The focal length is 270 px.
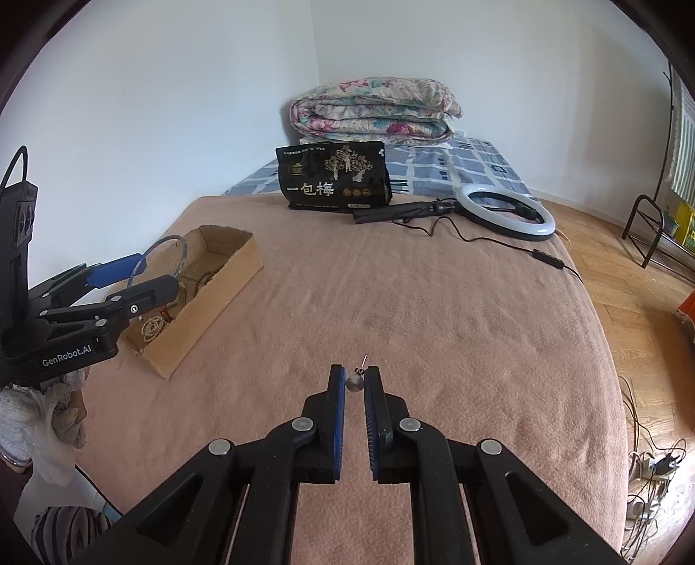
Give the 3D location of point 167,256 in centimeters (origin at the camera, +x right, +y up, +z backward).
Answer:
(-33.6, 8.4, -40.7)

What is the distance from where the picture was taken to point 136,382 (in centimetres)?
28.7

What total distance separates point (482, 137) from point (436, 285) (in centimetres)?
144.4

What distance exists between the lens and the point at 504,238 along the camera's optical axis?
0.453 metres

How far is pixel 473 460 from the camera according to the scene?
6.4cm

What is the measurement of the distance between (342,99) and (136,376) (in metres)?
1.182

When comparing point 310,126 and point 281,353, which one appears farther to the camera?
point 310,126

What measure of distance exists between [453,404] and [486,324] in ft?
0.406

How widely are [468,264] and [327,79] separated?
1.535m

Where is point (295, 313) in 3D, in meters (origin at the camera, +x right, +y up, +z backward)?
(-0.073, -0.015, -0.356)

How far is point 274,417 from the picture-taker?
0.838 ft

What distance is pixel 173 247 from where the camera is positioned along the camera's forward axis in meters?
0.415

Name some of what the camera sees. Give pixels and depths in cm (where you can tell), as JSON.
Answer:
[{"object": "small silver ball earring", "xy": [354, 383], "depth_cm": 12.7}, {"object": "bangle", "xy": [173, 243]}, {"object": "box", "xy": [216, 278], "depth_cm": 33.7}]

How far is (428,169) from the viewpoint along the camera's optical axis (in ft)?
2.545

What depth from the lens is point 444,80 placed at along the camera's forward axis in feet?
3.429

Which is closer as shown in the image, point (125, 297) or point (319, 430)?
point (319, 430)

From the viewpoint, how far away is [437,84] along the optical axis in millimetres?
783

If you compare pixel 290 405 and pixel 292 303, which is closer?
pixel 290 405
